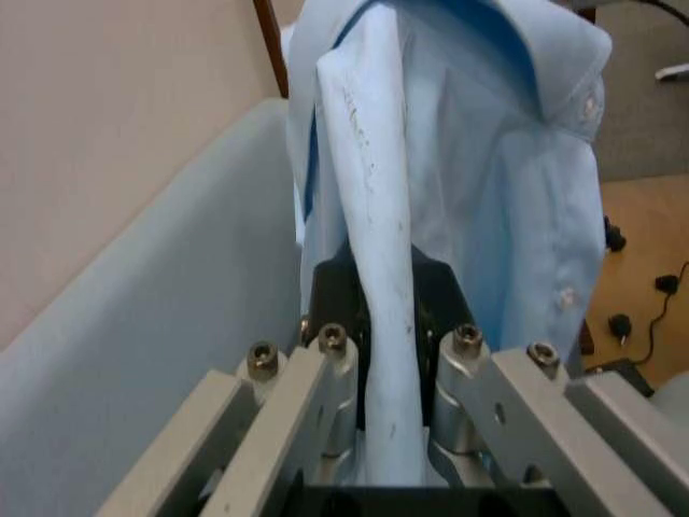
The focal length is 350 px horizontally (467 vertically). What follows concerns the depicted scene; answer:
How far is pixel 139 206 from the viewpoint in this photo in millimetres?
618

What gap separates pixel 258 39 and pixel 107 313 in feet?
2.150

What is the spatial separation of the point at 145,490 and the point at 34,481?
0.522 metres

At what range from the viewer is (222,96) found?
0.804 metres

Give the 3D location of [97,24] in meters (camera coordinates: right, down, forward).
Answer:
(-0.401, -0.291, 0.568)

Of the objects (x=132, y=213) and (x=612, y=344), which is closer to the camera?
(x=132, y=213)

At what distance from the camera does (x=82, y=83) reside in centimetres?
54.4

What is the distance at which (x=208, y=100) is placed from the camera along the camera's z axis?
2.522ft

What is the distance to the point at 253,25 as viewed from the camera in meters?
0.907

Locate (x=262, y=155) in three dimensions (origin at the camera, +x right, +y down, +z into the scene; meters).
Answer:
(-0.188, -0.187, 0.828)

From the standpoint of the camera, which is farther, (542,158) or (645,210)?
(645,210)

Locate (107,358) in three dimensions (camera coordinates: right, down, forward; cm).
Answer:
(-34.1, 10.7, 50.4)

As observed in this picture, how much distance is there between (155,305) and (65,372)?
14.1cm

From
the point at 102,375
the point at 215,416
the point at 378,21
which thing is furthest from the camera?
the point at 102,375

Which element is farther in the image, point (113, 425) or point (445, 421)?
point (113, 425)

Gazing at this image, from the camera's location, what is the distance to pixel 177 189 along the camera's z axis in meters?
0.665

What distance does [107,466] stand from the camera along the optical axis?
1.610ft

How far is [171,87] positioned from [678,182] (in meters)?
1.731

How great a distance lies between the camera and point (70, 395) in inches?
18.17

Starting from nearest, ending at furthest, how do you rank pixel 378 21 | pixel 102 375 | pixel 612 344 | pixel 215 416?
pixel 215 416
pixel 378 21
pixel 102 375
pixel 612 344

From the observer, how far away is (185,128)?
71.2 cm

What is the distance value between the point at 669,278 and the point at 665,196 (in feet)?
1.178

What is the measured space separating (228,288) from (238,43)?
1.530ft
